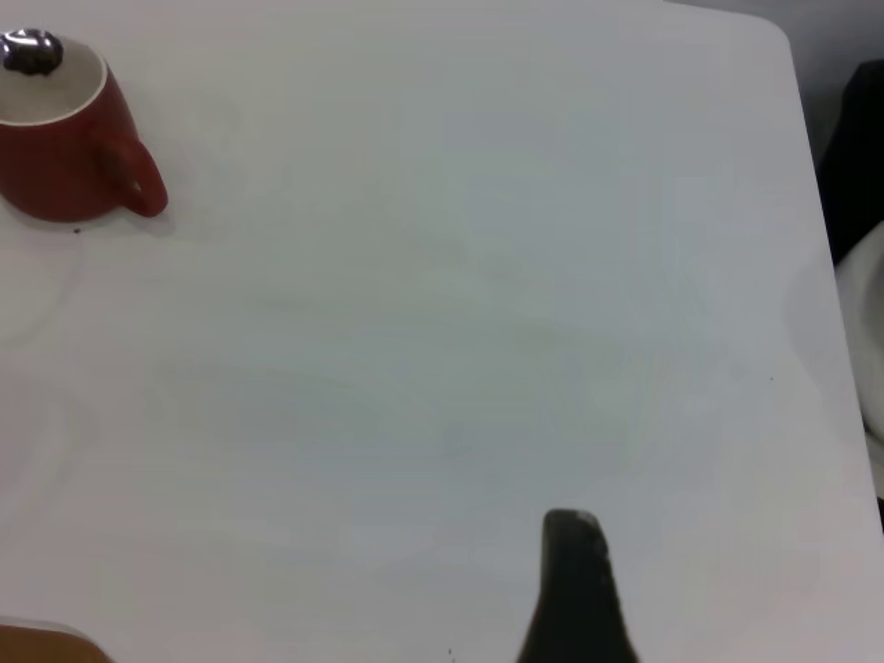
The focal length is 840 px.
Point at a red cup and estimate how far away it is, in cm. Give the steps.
Position in the image: (55, 152)
Edges: (84, 44), (84, 220)
Size in the image = 220 − 44 = 176 px
Physical size ≈ 10.9 cm
Distance = focal length × physical size ÷ size in the image = 840 × 10.9 ÷ 176 = 52.0 cm
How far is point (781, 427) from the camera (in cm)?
52.8
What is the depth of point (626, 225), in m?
0.604
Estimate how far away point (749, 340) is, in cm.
56.0
